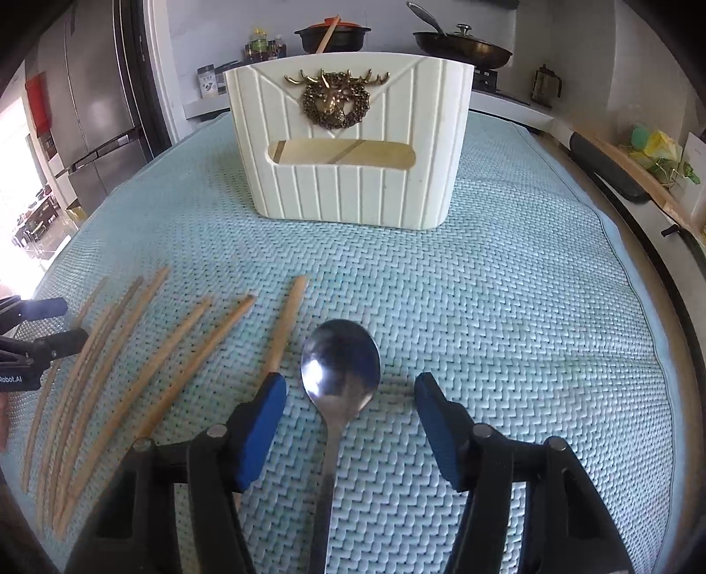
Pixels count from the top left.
> From where the camera stands, is the spot at (204, 477) or the steel spoon @ (339, 366) closer?
a. the steel spoon @ (339, 366)
b. the spot at (204, 477)
b
> From where the camera stands, is the chopsticks @ (150, 368) or the spot at (547, 432) closer?
a. the spot at (547, 432)
b. the chopsticks @ (150, 368)
a
> From where the camera stands, is the spot at (412, 500) or the cream utensil holder @ (348, 146) closer?
a. the spot at (412, 500)
b. the cream utensil holder @ (348, 146)
a
> From where the camera stands, is the spot at (295, 236) or the spot at (318, 281) closer?
a. the spot at (295, 236)
b. the spot at (318, 281)
b
> From where the camera stands, is the spot at (332, 356) or the spot at (153, 287) closer?
a. the spot at (153, 287)
b. the spot at (332, 356)
b
